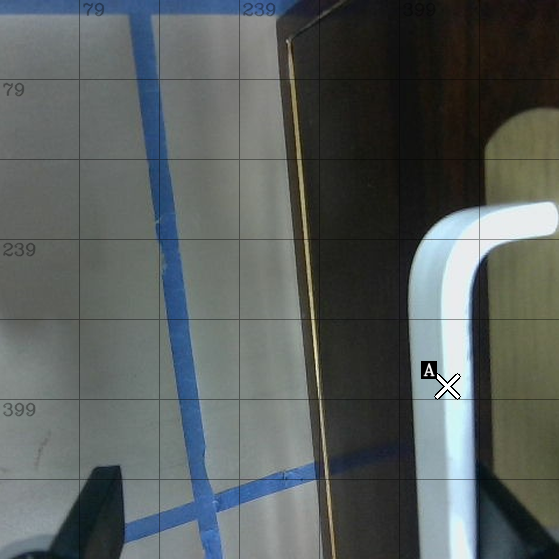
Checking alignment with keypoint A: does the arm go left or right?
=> Right
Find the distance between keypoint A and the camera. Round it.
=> About 0.12 meters
